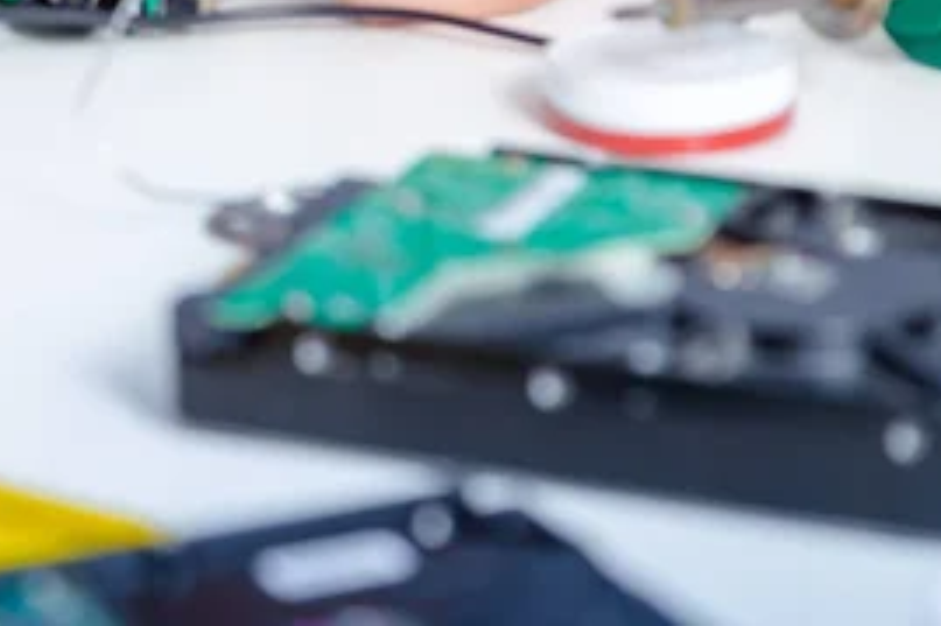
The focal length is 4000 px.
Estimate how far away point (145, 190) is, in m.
0.96
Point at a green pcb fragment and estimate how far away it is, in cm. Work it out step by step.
Location: (470, 239)
Opposite edges: (218, 295), (743, 190)
Apparent size = sqrt((743 - 218)**2 + (295 - 190)**2) = 535 px
True size ~ 11.3 cm
Depth = focal length * true size / apparent size = 4000 * 11.3 / 535 = 84.5 cm
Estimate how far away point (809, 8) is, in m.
1.04
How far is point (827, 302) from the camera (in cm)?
80.3
